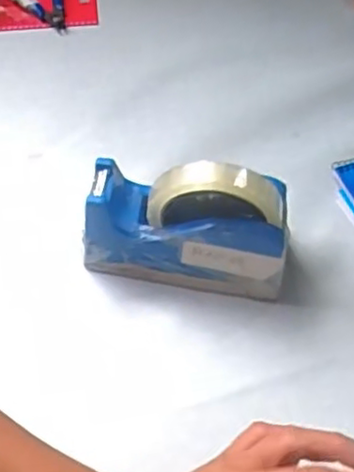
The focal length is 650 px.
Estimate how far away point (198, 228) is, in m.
0.475
